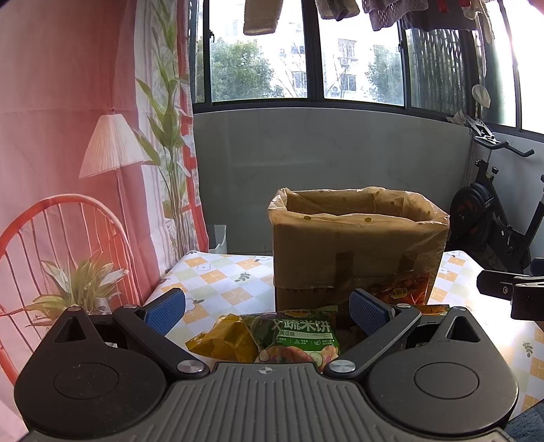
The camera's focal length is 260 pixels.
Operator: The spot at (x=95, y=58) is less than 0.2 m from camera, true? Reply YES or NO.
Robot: NO
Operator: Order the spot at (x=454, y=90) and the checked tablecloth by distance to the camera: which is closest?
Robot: the checked tablecloth
